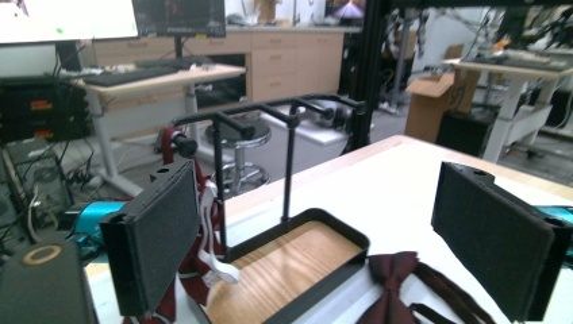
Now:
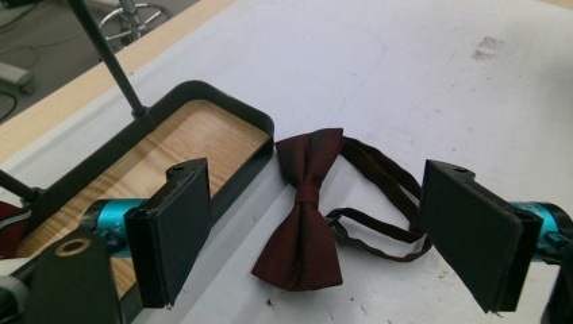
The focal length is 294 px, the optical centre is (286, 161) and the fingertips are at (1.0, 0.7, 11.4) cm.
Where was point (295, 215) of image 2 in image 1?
[384, 297]
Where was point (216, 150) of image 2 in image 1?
[327, 252]
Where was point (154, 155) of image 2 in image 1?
[288, 247]
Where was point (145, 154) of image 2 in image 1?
[282, 245]
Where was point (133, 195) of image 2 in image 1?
[273, 266]
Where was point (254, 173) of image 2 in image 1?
[351, 273]
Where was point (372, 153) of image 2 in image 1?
[439, 275]
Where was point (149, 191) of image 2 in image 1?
[283, 266]
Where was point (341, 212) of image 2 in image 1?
[416, 307]
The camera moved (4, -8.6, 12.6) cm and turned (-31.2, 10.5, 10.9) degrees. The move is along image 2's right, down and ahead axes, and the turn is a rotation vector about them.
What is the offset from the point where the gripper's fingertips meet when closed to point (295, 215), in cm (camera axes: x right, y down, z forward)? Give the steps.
Match in image 1: (384, 297)
Lens distortion: small
Without the rotation = (384, 297) rotated by (31.2, -10.5, -10.9) degrees = (328, 113)
Parallax in y = 113 - 215 = -102 px
Pixels from centre = 113 - 161 = -48 px
Depth = (focal length * move down - pixels from centre * move ahead) / parallax = (294 * (-8.6) - (-48) * 12.6) / (-102) = (-2528.4 - (-604.8)) / (-102) = -1923.6 / (-102) = 18.9 cm
Right of the camera = (x - centre x) * depth / focal length = (295 - 286) * 18.9 / 294 = 0.6 cm
Down from the camera = (y - centre y) * depth / focal length = (215 - 161) * 18.9 / 294 = 3.5 cm
From the fingertips = (right, down, depth) - fingertips = (0.6, 3.5, 18.9) - (1.0, 0.7, 11.4) = (-0.4, 2.8, 7.5) cm
Between the fingers? no
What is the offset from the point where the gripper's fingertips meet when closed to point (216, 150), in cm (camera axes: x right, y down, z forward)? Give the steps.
Match in image 1: (327, 252)
Lens distortion: small
Without the rotation = (327, 252) rotated by (31.2, -10.5, -10.9) degrees = (272, 84)
Parallax in y = 84 - 150 = -66 px
Pixels from centre = 84 - 161 = -77 px
Depth = (focal length * move down - pixels from centre * move ahead) / parallax = (294 * (-8.6) - (-77) * 12.6) / (-66) = (-2528.4 - (-970.2)) / (-66) = -1558.2 / (-66) = 23.6 cm
Right of the camera = (x - centre x) * depth / focal length = (216 - 286) * 23.6 / 294 = -5.6 cm
Down from the camera = (y - centre y) * depth / focal length = (150 - 161) * 23.6 / 294 = -0.9 cm
From the fingertips = (right, down, depth) - fingertips = (-5.6, -0.9, 23.6) - (1.0, 0.7, 11.4) = (-6.6, -1.6, 12.2) cm
Between the fingers? no
